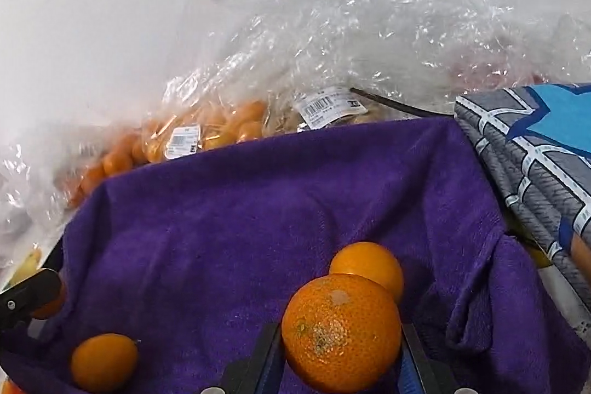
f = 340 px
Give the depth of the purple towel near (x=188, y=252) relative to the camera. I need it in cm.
about 21.7cm
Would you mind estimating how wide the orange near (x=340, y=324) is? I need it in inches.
about 1.5in
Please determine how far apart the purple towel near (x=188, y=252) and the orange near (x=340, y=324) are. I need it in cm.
about 16.0cm
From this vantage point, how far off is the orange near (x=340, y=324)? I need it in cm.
about 9.8cm
